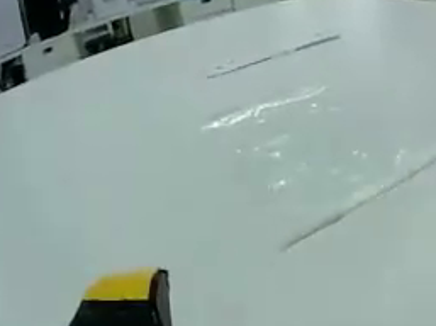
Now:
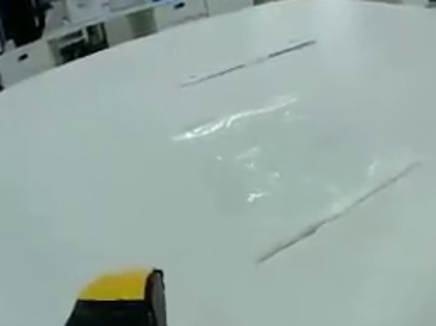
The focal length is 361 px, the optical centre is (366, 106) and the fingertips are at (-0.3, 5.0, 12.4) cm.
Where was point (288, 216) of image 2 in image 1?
[311, 205]
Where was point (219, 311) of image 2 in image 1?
[236, 301]
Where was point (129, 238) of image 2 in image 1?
[148, 229]
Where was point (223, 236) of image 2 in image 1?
[244, 226]
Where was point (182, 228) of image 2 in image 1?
[203, 218]
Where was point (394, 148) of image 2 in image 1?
[420, 140]
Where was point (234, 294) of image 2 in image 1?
[253, 284]
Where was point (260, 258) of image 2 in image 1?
[281, 248]
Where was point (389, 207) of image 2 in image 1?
[412, 200]
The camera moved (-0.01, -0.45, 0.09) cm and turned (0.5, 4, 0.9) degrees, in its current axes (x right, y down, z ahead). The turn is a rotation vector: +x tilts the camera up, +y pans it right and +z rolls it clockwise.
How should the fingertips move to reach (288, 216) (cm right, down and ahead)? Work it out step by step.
Match in image 1: (311, 205)
Lens distortion: small
Without the rotation = (311, 205) rotated by (-0.5, -4, -0.9) degrees = (286, 211)
Parallax in y = 211 − 216 = -5 px, too small to triangulate
Estimated depth ≈ 27.6 cm
Right of the camera ≈ -6.3 cm
Down from the camera ≈ 8.8 cm
From the fingertips = (right, down, depth) − fingertips = (-6.3, 8.8, 27.6) − (-0.3, 5.0, 12.4) = (-6.0, 3.8, 15.2) cm
Between the fingers? no
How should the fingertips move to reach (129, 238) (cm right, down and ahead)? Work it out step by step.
Match in image 1: (148, 229)
Lens distortion: too large to triangulate
Estimated depth ≈ 24.3 cm
Right of the camera ≈ -20.2 cm
Down from the camera ≈ 11.3 cm
From the fingertips = (right, down, depth) − fingertips = (-20.2, 11.3, 24.3) − (-0.3, 5.0, 12.4) = (-19.9, 6.3, 11.9) cm
Between the fingers? no
